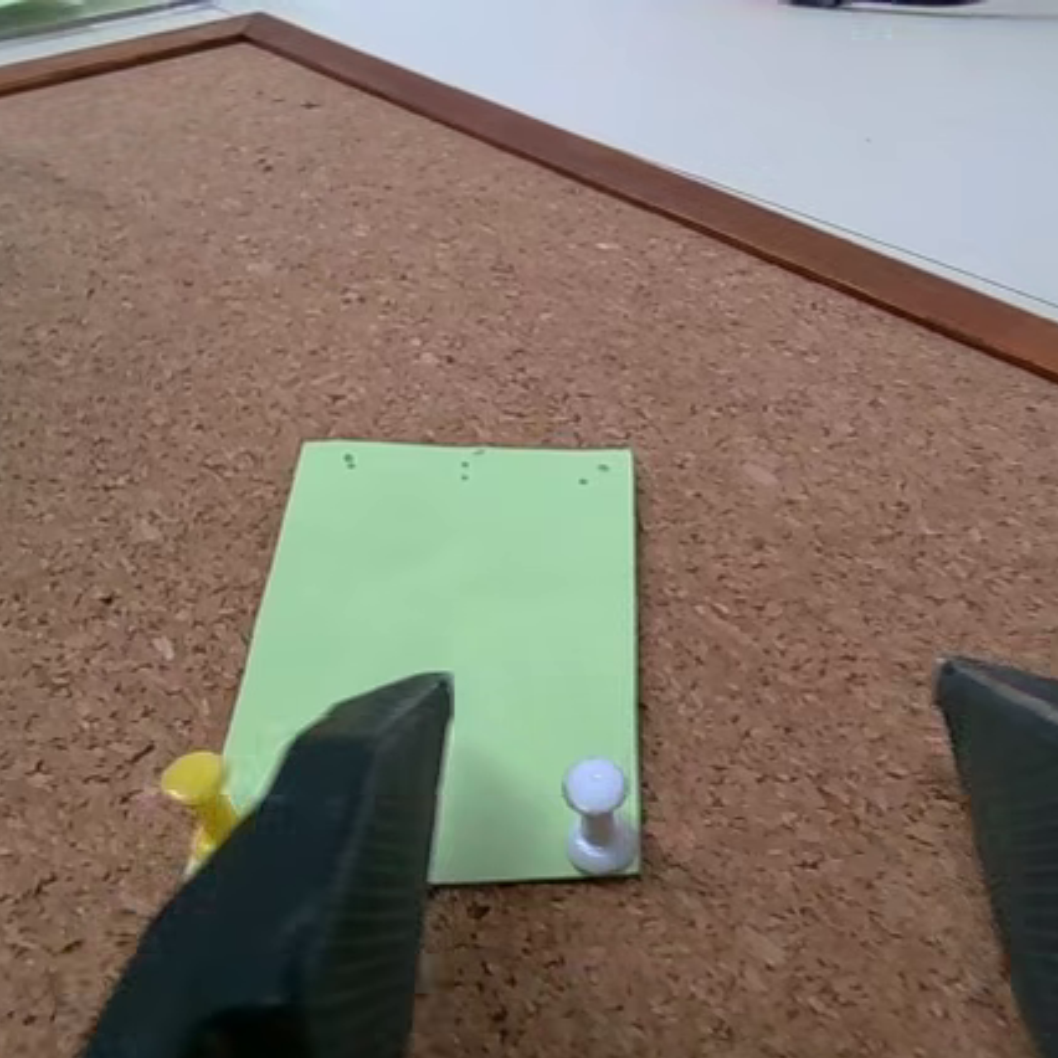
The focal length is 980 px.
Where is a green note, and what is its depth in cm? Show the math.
Pixel: (478, 565)
Edge pixels: (249, 658), (634, 670)
Size in pixels = sqrt((634 - 249)^2 + (670 - 658)^2) = 385 px
True size ≈ 5.0 cm
Distance = focal length * true size / size in pixels = 980 * 5.0 / 385 = 12.7 cm
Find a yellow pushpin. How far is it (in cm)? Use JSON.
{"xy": [197, 781], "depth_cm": 10.1}
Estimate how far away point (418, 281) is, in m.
0.20
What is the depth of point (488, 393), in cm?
17.3
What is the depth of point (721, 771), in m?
0.12
